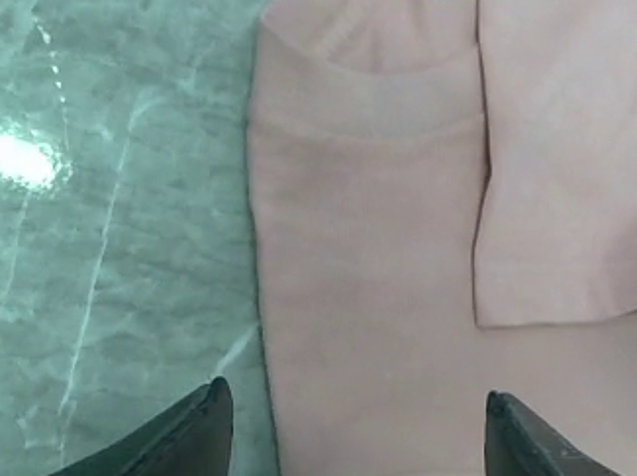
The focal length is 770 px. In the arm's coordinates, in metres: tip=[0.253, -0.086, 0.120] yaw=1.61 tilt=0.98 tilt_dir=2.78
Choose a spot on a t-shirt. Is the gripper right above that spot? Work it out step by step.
T-shirt: at (553, 95)
Where the gripper would land: (200, 366)
Offset right in the image ≈ 0.133 m
Offset up in the image ≈ 0.102 m
Image right, in the arm's axes = (cos(yaw), sin(yaw)) = (cos(1.61), sin(1.61)) = (-0.039, 0.999)
Image up, in the arm's axes = (-sin(yaw), cos(yaw)) = (-0.999, -0.039)
Move = offset right · image right + offset up · image up = 0.133 · (-0.039, 0.999) + 0.102 · (-0.999, -0.039) = (-0.107, 0.129) m
Goal = tip + move = (0.253, -0.086) + (-0.107, 0.129) = (0.146, 0.043) m
Length of the move = √((-0.107)² + 0.129²) = 0.168 m
Lined up (within 0.02 m)? 0.168 ≥ 0.02, so no
